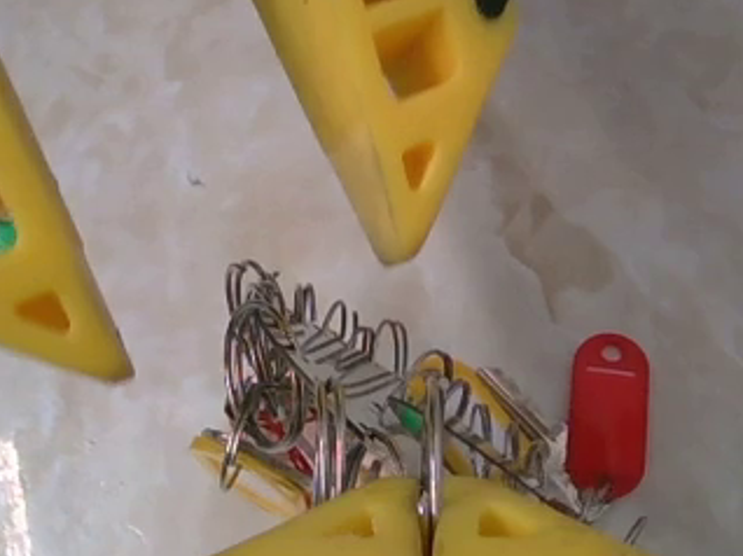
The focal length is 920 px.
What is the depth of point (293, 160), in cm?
32.2
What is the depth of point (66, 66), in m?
0.356
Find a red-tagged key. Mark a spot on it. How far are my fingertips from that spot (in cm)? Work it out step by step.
Where the fingertips would meet: at (432, 527), depth ≈ 9.3 cm
Red-tagged key: at (608, 374), depth ≈ 26.1 cm
Ahead = object depth - fingertip depth = 26.1 - 9.3 = 16.8 cm
Right of the fingertips ≈ 5.1 cm
Down from the fingertips ≈ 2.0 cm
Distance = √(ahead² + right² + down²) = √(16.8² + 5.1² + 2.0²) = 17.7 cm
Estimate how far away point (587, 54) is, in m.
0.334
